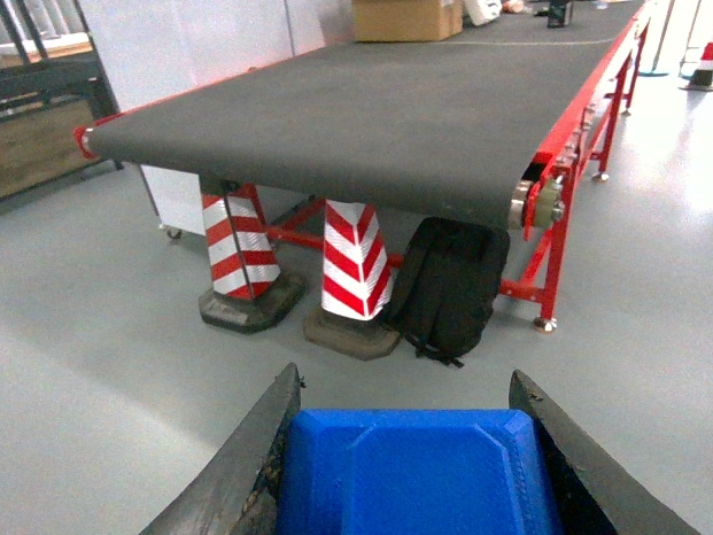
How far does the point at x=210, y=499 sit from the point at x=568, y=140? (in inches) roughly 40.6 inches
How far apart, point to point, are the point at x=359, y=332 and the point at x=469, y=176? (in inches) Best guess: 35.7 inches.
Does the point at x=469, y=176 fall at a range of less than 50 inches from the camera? yep
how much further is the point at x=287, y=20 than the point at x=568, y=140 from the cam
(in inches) Depth difference is 42.2 inches.
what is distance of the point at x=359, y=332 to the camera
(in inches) I'd say 63.5 inches.
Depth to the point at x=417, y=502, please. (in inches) Estimated at 2.5 inches.
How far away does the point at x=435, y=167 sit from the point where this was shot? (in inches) Depth: 33.8 inches.
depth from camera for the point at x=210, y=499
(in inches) Roughly 2.4 inches.
